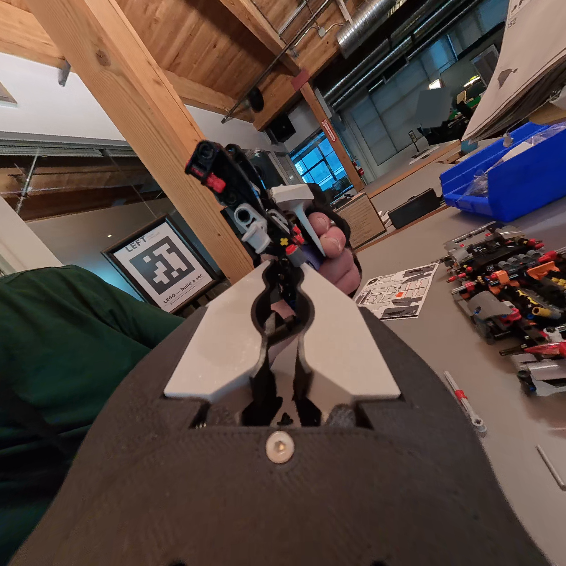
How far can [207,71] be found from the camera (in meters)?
3.54

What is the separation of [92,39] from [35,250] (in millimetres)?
1299

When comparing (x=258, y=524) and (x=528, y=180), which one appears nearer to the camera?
(x=258, y=524)

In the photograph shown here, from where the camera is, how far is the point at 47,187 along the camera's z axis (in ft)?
9.39

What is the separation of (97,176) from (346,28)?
4139 mm

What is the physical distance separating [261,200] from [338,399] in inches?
3.58

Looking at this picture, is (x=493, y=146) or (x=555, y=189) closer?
(x=555, y=189)

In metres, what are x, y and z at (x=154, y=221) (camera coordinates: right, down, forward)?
(-0.454, -0.215, 0.836)

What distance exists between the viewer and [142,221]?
218.6 centimetres

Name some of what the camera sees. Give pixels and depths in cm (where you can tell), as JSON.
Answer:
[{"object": "large part-built lego chassis", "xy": [514, 290], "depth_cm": 23.8}, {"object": "sticker sheet", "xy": [398, 290], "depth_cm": 43.8}, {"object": "loose axle", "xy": [462, 398]}]

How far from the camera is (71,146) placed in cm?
193.5

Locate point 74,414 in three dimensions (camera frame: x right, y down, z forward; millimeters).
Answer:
(-240, 151, 273)

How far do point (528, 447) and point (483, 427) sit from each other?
0.03m

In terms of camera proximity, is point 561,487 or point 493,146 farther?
point 493,146

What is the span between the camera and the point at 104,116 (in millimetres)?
2199

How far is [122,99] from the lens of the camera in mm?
732

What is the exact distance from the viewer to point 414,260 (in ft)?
1.66

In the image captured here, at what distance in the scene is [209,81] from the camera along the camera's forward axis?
3.73 m
